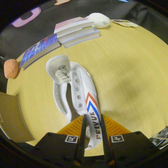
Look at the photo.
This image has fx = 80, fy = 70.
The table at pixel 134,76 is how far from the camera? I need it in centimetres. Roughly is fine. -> 17
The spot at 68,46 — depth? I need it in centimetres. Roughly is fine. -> 28
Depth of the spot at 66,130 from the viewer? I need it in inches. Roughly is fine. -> 3
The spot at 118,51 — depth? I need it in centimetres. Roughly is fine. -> 21
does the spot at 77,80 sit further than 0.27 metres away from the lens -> No
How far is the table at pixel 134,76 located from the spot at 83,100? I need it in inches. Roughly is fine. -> 6
